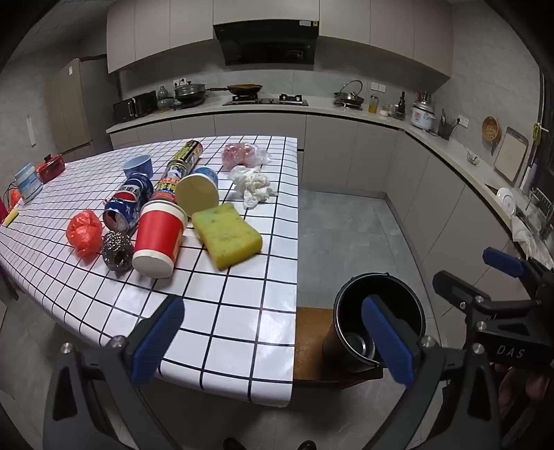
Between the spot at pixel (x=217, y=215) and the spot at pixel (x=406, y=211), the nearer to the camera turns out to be the spot at pixel (x=217, y=215).
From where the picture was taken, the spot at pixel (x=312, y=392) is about 78.9 cm away.
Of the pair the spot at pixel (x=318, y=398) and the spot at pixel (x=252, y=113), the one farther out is the spot at pixel (x=252, y=113).
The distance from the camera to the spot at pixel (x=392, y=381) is 77.1 cm.
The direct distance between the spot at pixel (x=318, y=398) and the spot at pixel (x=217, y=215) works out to 96.3 cm.
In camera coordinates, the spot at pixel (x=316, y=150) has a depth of 167.5 cm.
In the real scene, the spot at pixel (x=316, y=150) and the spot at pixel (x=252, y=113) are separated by 61.6 cm, point to point.
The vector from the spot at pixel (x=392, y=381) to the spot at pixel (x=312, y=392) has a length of 43.3 cm.
